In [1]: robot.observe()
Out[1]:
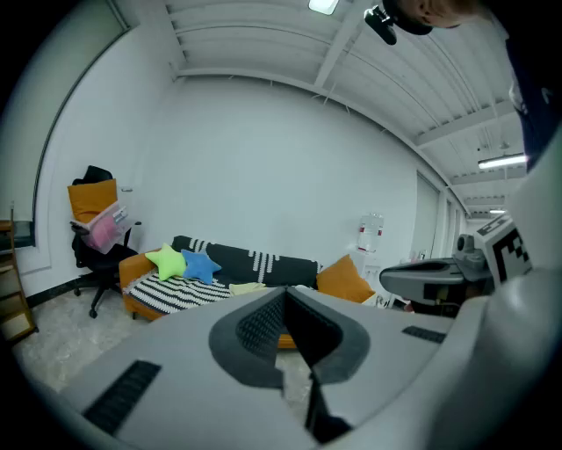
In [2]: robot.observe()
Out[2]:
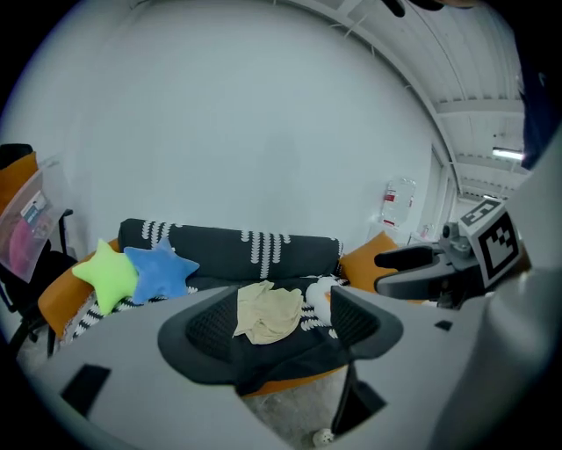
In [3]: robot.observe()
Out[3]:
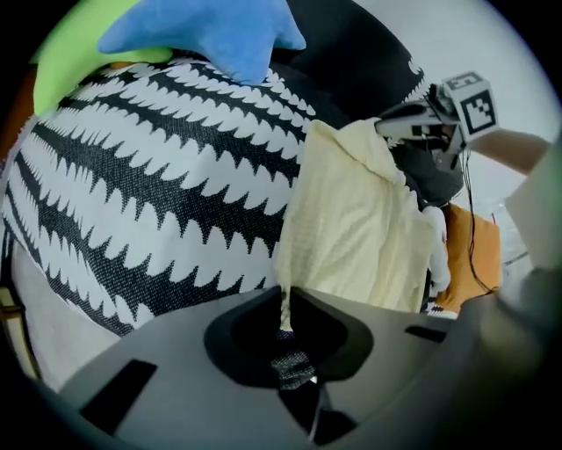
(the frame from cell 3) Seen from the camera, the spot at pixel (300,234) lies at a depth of 13 centimetres.
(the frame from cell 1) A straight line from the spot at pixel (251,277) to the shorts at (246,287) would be 16 centimetres long.
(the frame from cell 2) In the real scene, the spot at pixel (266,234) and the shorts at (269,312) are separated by 44 centimetres, point to point.
